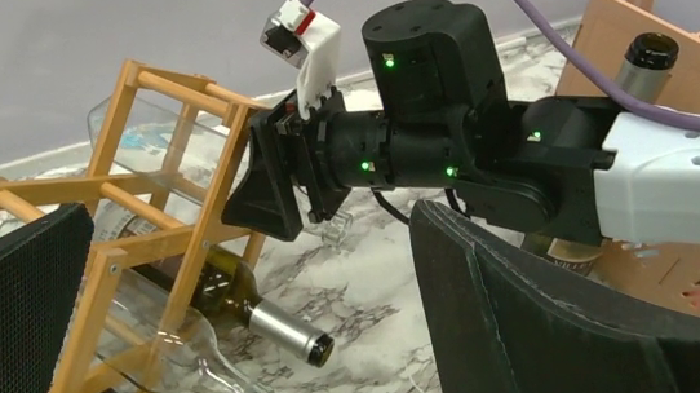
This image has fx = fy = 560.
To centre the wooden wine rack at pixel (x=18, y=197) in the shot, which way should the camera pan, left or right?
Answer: Left.
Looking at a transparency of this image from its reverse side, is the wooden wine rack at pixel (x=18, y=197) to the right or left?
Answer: Right.
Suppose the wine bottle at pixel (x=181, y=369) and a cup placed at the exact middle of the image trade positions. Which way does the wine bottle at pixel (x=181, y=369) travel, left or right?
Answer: Right.
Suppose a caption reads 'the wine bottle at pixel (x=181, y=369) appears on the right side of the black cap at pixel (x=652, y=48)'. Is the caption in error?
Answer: Yes.
